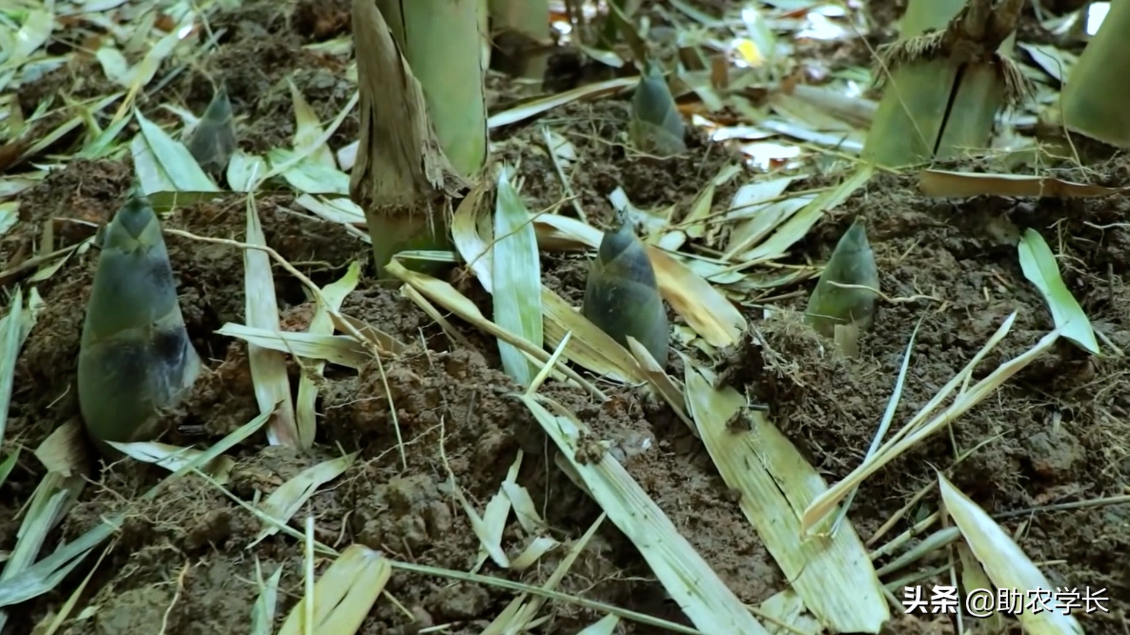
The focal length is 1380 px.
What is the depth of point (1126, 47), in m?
1.105
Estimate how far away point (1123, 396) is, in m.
0.936
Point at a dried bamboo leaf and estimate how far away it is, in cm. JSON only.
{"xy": [781, 508], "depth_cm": 87.3}
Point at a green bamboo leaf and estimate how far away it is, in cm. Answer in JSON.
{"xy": [517, 278], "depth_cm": 99.7}
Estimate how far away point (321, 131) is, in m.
1.276
